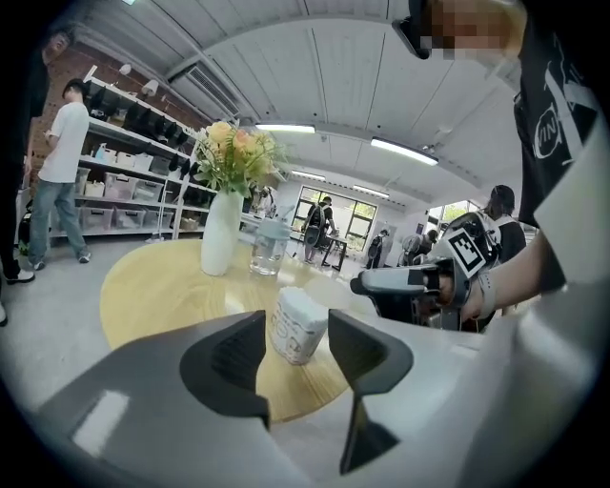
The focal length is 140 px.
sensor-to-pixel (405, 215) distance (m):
5.1
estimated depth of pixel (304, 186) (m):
5.4
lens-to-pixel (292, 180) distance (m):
5.3
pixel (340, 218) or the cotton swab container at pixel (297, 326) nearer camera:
cotton swab container at pixel (297, 326)
